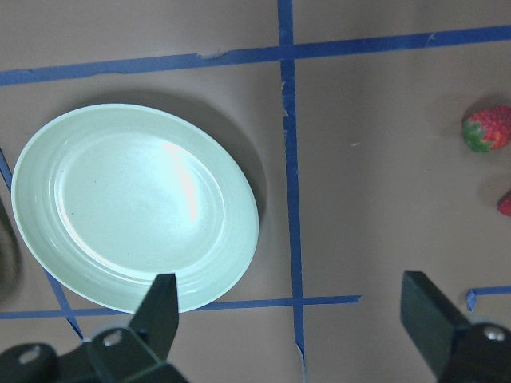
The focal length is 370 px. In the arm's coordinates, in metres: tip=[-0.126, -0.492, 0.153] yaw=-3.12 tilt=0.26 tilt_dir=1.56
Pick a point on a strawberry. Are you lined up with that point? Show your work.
Strawberry: at (486, 130)
Going straight down, the gripper lands at: (281, 153)
Error right in the picture ≈ 0.144 m
Error up in the picture ≈ 0.023 m
Picture right, in the arm's axes = (cos(yaw), sin(yaw)) = (cos(-3.12), sin(-3.12)) = (-1.000, -0.022)
Picture up, in the arm's axes = (-sin(yaw), cos(yaw)) = (0.022, -1.000)
Move = error right × picture right + error up × picture up = 0.144 × (-1.000, -0.022) + 0.023 × (0.022, -1.000) = (-0.143, -0.026) m
New position = tip + move = (-0.126, -0.492) + (-0.143, -0.026) = (-0.269, -0.518) m
Distance to move = √((-0.143)² + (-0.026)²) = 0.145 m
Lined up (within 0.02 m)? 0.145 ≥ 0.02, so no
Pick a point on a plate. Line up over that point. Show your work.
Plate: at (132, 203)
Going straight down, the gripper lands at: (281, 153)
Error right in the picture ≈ -0.125 m
Error up in the picture ≈ -0.041 m
Picture right, in the arm's axes = (cos(yaw), sin(yaw)) = (cos(-3.12), sin(-3.12)) = (-1.000, -0.022)
Picture up, in the arm's axes = (-sin(yaw), cos(yaw)) = (0.022, -1.000)
Move = error right × picture right + error up × picture up = -0.125 × (-1.000, -0.022) + (-0.041) × (0.022, -1.000) = (0.124, 0.044) m
New position = tip + move = (-0.126, -0.492) + (0.124, 0.044) = (-0.002, -0.448) m
Distance to move = √(0.124² + 0.044²) = 0.132 m
Lined up before the move (within 0.02 m)? 0.132 ≥ 0.02, so no
